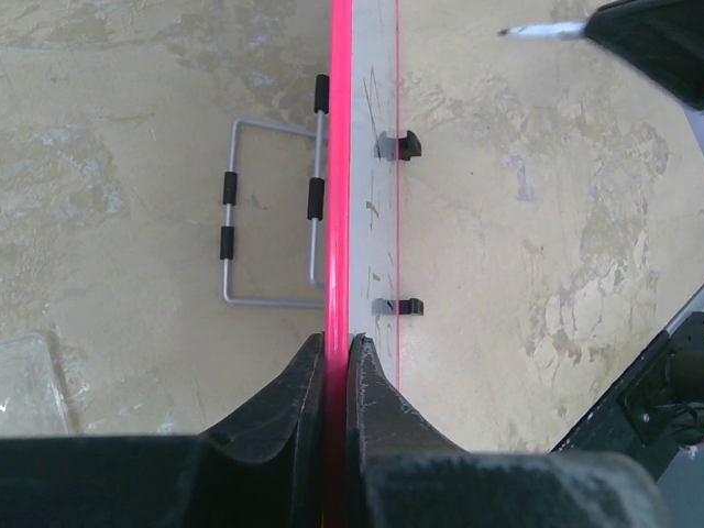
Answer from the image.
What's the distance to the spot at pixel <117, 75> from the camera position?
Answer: 0.366 metres
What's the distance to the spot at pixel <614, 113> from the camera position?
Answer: 0.602 metres
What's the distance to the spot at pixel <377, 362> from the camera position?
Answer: 0.117 metres
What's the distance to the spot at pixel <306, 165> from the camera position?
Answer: 0.420 metres
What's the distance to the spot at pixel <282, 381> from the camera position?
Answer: 0.102 metres
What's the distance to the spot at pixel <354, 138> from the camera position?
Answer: 0.134 metres
